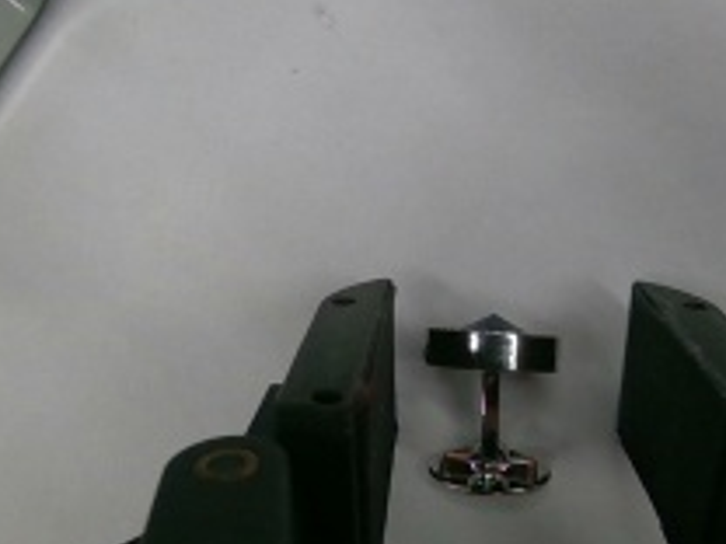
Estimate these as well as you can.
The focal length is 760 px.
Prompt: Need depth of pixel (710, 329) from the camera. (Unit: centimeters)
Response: about 7.9 centimeters

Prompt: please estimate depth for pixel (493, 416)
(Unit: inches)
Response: about 4.2 inches

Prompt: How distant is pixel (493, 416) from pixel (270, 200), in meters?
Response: about 0.045 meters

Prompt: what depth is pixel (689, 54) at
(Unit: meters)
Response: about 0.104 meters

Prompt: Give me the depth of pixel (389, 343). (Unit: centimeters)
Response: about 9.1 centimeters

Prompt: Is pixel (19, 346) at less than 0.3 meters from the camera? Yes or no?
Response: yes

